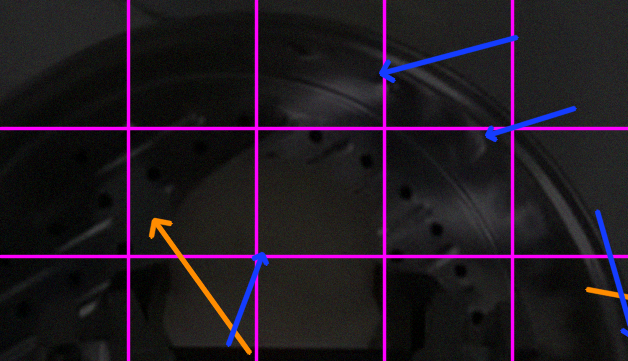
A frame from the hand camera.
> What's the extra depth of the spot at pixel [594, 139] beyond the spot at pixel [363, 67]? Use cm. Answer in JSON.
{"answer_cm": 25.2}
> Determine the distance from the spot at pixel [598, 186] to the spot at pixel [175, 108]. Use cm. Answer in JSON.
{"answer_cm": 35.8}
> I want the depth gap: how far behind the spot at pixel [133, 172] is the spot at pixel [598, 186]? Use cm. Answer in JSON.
{"answer_cm": 23.4}
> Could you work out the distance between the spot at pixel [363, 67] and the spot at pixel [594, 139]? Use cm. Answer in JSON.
{"answer_cm": 31.5}
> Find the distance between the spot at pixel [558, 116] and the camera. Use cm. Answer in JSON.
{"answer_cm": 55.0}
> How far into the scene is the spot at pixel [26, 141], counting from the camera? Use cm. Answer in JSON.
{"answer_cm": 27.7}
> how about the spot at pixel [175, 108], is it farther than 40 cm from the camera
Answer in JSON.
{"answer": false}
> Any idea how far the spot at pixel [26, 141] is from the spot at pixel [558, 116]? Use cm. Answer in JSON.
{"answer_cm": 40.6}
